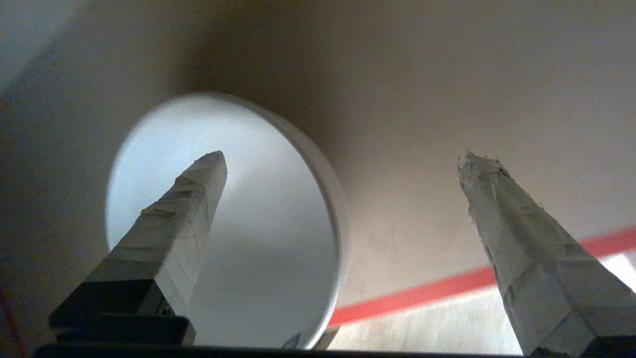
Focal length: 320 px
Prompt: Can you tell how far the point at <495, 318> is from the camera in m? Roughly is fine. Just the number.
Response: 0.62

Prompt: Depth estimate for the point at <424, 328>, please. I need it in m. Roughly is fine. Just the number.
Response: 0.68

Prompt: Give the depth of the point at <398, 328> relative to the camera. I need it in m. Roughly is fine. Just the number.
Response: 0.70

